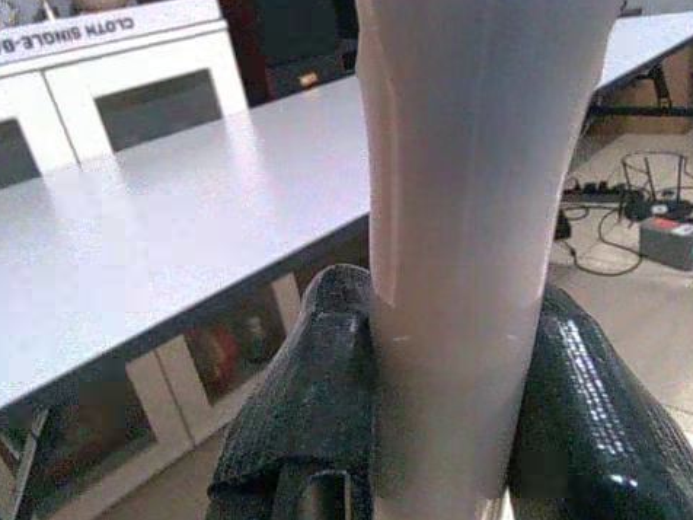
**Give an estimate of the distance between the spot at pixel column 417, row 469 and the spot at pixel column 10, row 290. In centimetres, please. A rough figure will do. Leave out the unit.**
50

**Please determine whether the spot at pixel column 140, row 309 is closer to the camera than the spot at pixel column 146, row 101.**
Yes

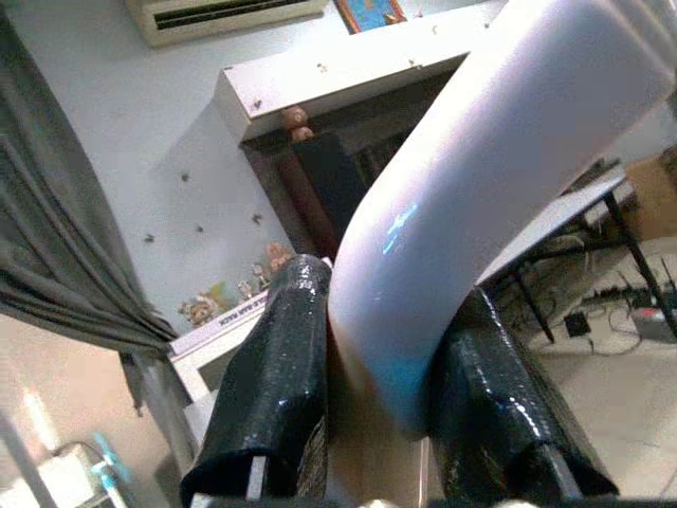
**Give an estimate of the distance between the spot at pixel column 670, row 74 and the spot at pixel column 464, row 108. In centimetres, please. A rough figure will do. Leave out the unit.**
4

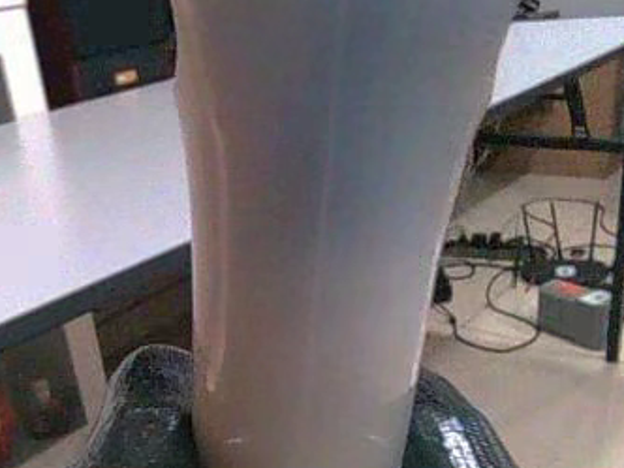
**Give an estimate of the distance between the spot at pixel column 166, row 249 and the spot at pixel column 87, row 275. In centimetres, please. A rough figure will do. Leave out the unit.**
5

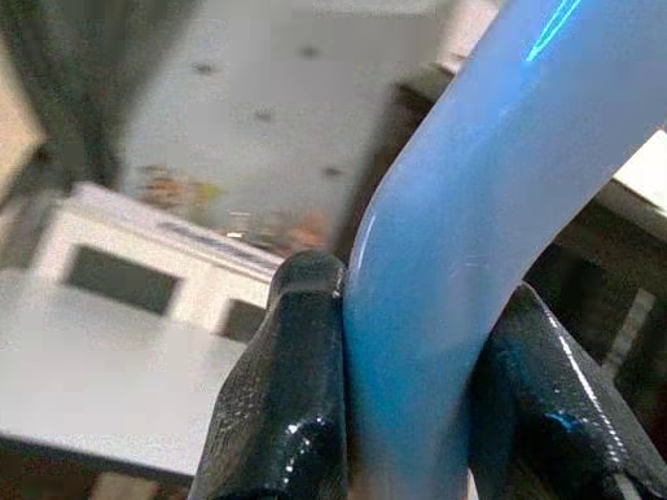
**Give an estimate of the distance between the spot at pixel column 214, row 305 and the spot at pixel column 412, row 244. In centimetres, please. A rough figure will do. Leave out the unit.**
102

